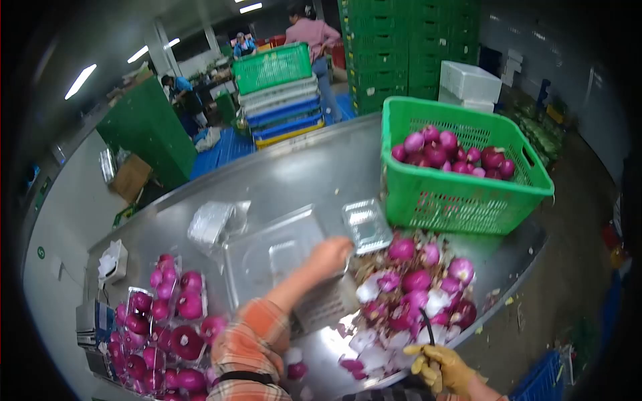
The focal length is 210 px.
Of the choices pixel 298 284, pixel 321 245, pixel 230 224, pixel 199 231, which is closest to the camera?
pixel 298 284

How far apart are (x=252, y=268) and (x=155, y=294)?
0.401m

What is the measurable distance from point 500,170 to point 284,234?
0.816 m

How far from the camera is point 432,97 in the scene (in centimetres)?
202.5

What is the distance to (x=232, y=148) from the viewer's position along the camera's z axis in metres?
2.355

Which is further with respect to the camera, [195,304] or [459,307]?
[195,304]

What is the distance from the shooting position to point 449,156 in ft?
2.229

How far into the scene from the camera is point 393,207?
0.613 metres

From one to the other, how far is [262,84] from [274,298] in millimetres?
1386

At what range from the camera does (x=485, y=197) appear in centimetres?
44.8

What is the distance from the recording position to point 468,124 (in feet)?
2.173

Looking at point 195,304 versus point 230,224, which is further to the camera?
point 230,224

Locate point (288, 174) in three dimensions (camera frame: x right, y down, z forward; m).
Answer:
(-0.166, -0.132, 0.913)

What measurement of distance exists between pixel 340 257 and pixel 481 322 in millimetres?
489

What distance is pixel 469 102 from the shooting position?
5.066 feet

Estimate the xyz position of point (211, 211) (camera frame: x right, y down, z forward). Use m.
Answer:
(-0.422, 0.027, 0.675)

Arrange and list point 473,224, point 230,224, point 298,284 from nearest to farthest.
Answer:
point 298,284, point 473,224, point 230,224

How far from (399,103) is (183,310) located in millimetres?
1037

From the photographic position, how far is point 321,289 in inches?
19.76

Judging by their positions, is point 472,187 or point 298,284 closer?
point 298,284

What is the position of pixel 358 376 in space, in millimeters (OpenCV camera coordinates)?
(88, 456, 395)

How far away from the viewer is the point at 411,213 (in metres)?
0.588

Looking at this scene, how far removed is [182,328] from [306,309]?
1.245 ft
